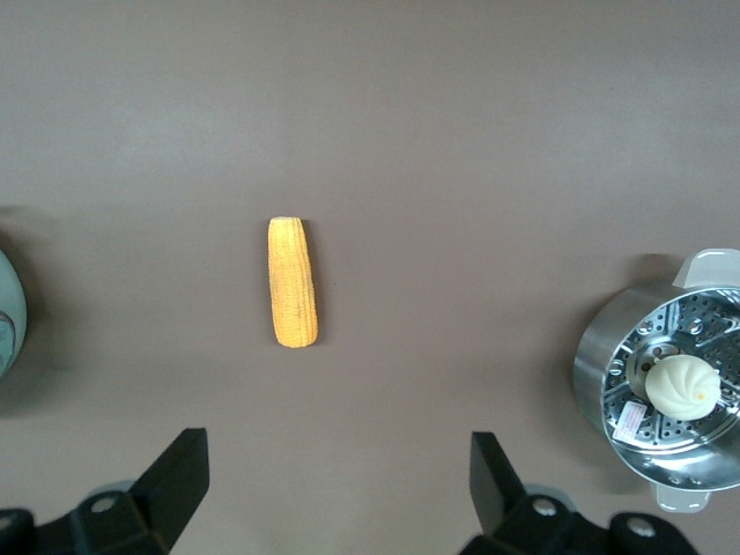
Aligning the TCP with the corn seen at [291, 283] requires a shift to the left.
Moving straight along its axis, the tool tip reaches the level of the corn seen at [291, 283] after 34.9 centimeters.
